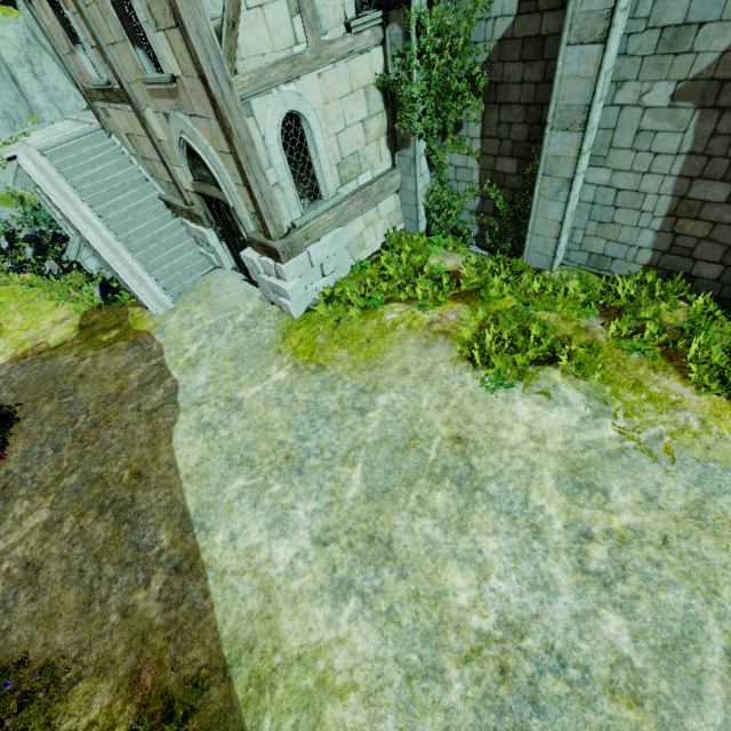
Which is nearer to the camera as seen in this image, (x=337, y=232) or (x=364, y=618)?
(x=364, y=618)

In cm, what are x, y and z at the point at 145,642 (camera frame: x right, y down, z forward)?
(-305, 384, 507)

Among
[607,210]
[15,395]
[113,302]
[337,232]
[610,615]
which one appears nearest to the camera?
[610,615]

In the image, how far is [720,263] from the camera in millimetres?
6266

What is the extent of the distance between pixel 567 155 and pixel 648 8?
194 cm

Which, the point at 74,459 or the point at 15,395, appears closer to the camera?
the point at 74,459

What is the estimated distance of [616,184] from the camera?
6.68 meters

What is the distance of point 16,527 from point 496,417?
347 inches

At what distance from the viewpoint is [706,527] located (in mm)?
4387

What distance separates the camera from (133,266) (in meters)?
10.6

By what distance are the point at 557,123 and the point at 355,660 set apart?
28.7ft

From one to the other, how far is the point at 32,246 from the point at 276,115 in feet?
46.7

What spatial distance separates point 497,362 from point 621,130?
14.6 ft

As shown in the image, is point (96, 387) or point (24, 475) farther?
point (96, 387)

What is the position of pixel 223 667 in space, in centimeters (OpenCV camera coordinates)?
(-181, 385, 466)

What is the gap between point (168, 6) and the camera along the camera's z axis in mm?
5516

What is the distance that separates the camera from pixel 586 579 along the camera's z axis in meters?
4.43

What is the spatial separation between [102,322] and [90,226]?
275 cm

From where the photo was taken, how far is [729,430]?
5043mm

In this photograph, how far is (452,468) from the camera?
228 inches

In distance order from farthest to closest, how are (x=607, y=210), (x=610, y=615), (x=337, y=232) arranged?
1. (x=337, y=232)
2. (x=607, y=210)
3. (x=610, y=615)

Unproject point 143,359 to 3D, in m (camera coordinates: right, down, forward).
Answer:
(-5.63, -0.16, 9.26)

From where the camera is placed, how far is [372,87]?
8078 mm
